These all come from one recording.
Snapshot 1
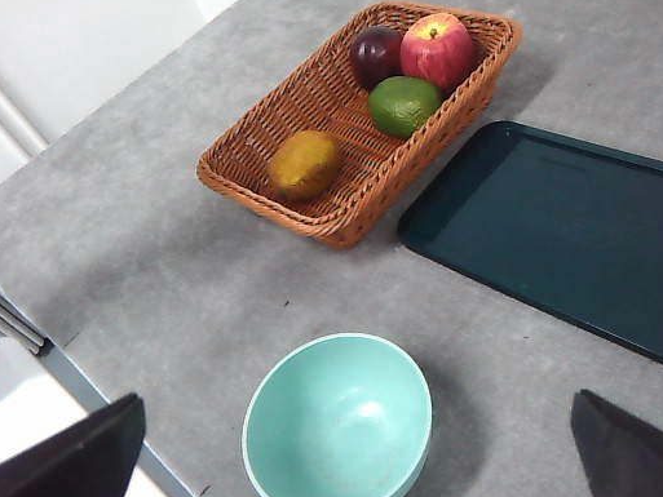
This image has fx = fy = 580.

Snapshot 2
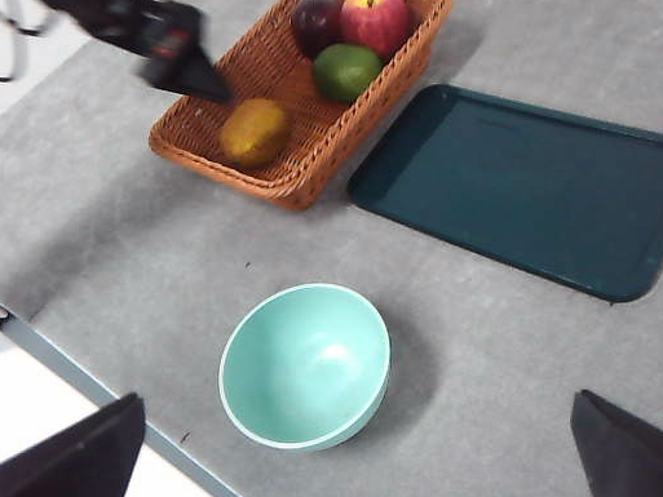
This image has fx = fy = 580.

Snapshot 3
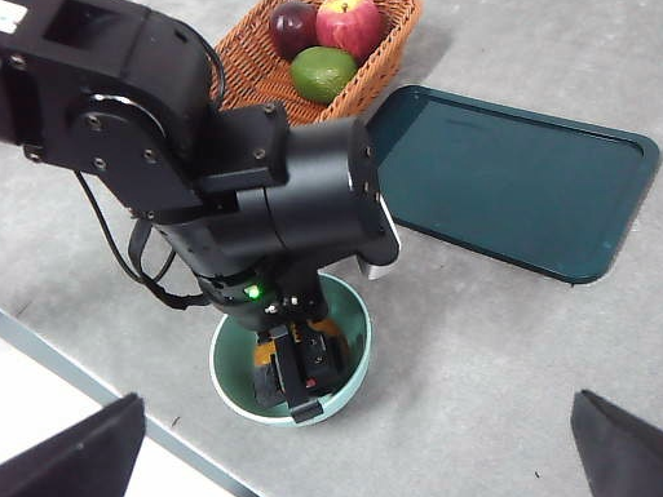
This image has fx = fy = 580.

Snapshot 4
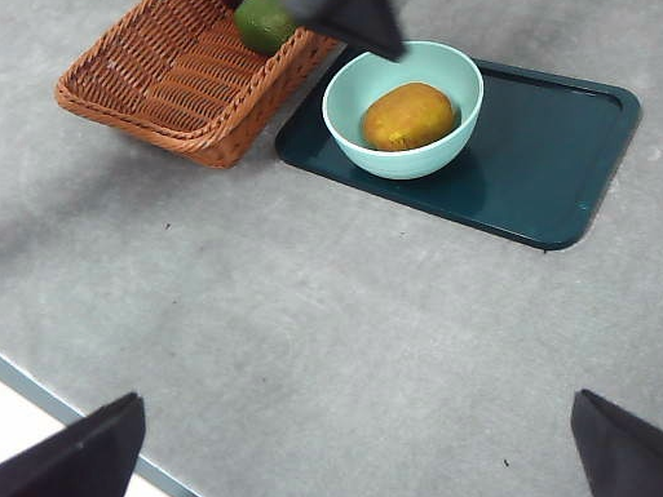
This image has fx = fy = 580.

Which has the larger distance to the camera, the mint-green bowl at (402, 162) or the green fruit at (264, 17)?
the green fruit
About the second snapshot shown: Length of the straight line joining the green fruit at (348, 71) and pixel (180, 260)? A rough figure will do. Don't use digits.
twenty-four centimetres
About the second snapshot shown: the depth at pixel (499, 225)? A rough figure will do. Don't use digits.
forty-seven centimetres
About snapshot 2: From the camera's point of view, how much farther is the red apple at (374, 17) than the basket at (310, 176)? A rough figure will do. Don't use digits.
eight centimetres
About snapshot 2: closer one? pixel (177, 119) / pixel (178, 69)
pixel (178, 69)
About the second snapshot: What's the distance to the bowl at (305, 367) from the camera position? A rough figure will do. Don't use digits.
forty-four centimetres
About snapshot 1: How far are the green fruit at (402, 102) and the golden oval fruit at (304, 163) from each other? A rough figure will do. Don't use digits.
ten centimetres
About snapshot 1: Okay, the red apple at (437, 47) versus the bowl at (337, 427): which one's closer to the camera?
the bowl
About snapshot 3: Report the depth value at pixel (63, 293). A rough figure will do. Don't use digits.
fifty-seven centimetres
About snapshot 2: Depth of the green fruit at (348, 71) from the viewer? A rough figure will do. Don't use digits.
fifty-six centimetres
